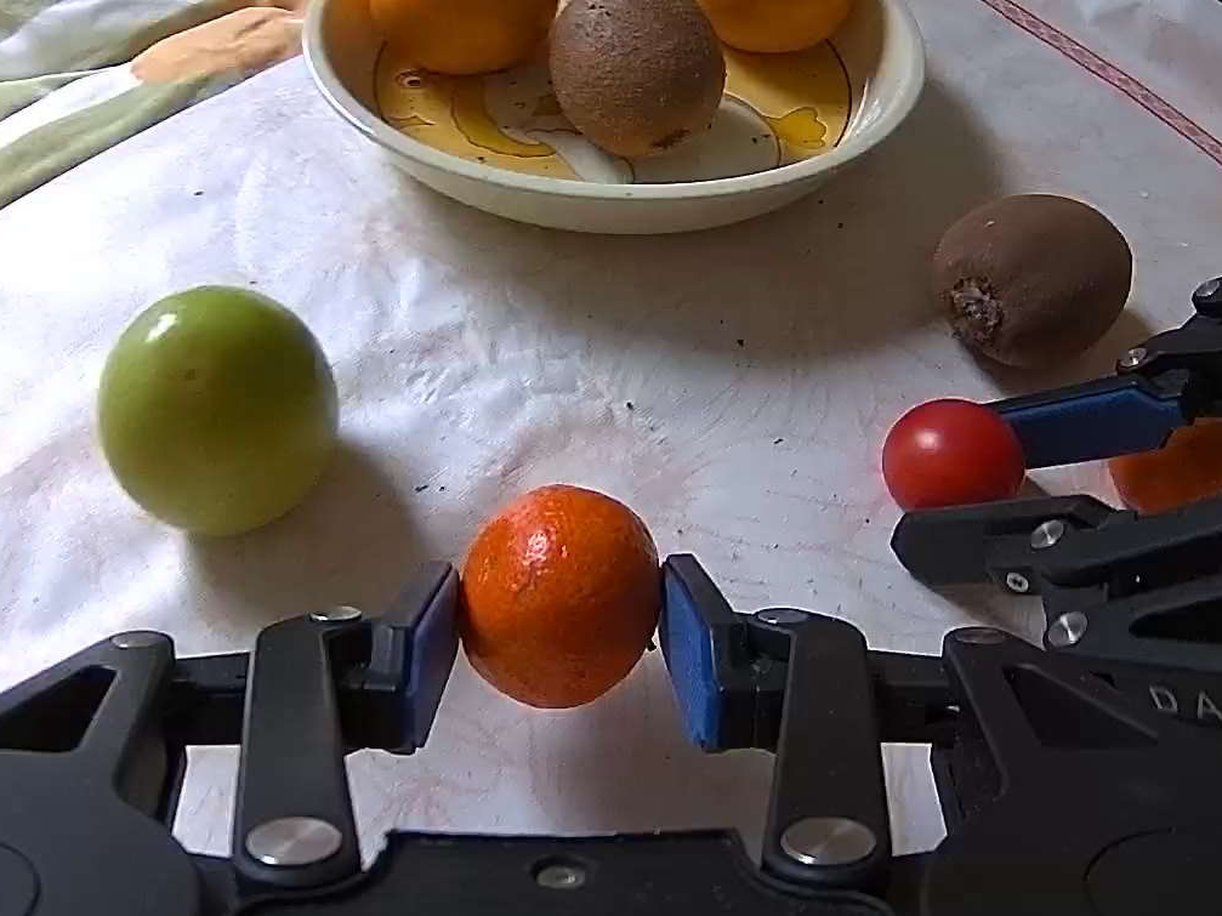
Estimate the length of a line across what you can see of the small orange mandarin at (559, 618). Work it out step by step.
Actual size ≈ 3.7 cm
Edge pixels: (559, 484), (559, 709)
Size in pixels = 709 - 484 = 225 px
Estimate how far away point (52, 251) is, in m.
0.255
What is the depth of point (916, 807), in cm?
15.7
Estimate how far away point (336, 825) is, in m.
0.065
